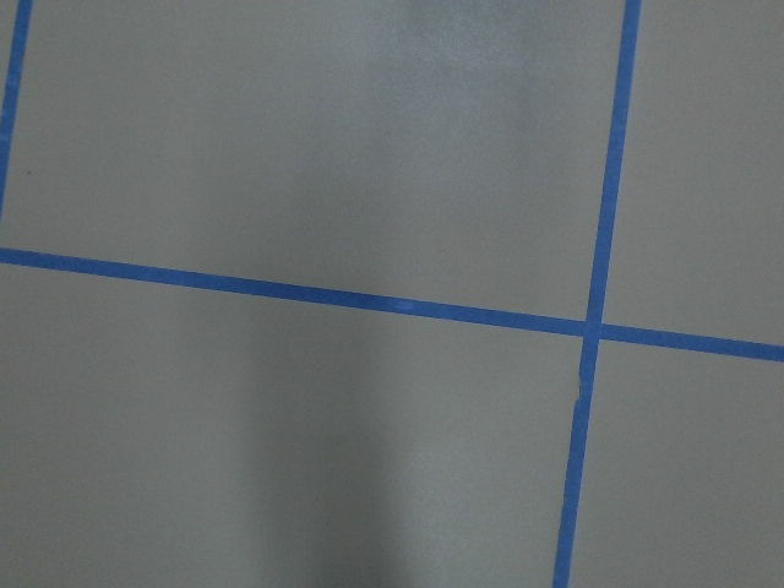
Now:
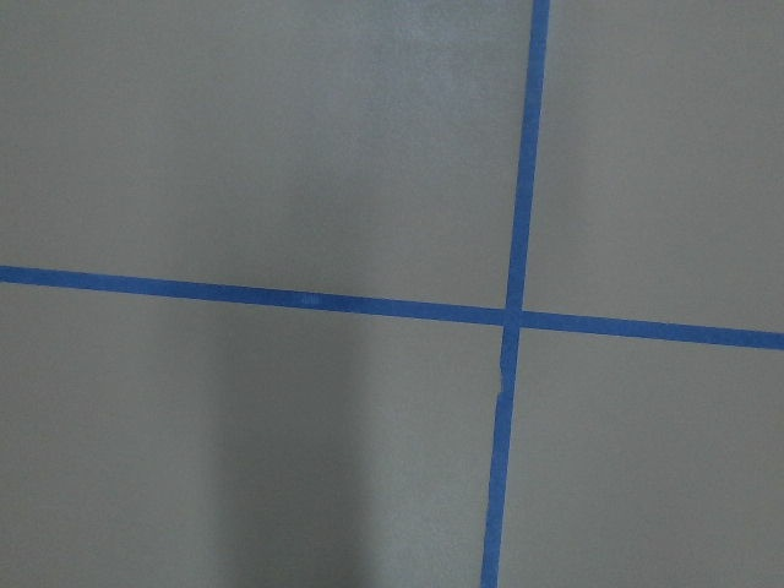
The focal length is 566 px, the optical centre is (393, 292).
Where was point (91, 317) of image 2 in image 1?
[200, 313]
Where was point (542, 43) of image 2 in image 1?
[628, 76]
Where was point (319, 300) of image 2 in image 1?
[411, 306]
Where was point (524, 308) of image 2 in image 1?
[605, 321]
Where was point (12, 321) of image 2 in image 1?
[127, 314]
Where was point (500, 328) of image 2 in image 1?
[579, 339]
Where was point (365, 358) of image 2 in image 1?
[452, 361]
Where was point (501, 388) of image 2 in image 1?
[578, 395]
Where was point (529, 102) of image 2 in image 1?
[615, 130]
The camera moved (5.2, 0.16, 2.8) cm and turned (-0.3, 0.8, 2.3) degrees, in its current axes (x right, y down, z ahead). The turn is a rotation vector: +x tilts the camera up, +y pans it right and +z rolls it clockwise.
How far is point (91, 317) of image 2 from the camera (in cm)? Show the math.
Same point in image 1: (200, 313)
Lens distortion: small
Without the rotation = (200, 313) rotated by (0.3, -0.8, -2.3) degrees = (192, 318)
Shift in x = 192 - 91 = 101 px
Pixels from centre = 192 - 393 = -201 px
Depth = (focal length * move right - pixels from centre * move ahead) / shift = (566 * 5.2 - (-201) * 2.8) / 101 = (2943.2 - (-562.8)) / 101 = 3506 / 101 = 34.7 cm
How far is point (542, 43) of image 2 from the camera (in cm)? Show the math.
Same point in image 1: (628, 76)
Lens distortion: small
Without the rotation = (628, 76) rotated by (0.3, -0.8, -2.3) degrees = (610, 65)
Shift in x = 610 - 542 = 68 px
Pixels from centre = 610 - 393 = 217 px
Depth = (focal length * move right - pixels from centre * move ahead) / shift = (566 * 5.2 - 217 * 2.8) / 68 = (2943.2 - 607.6) / 68 = 2335.6 / 68 = 34.3 cm
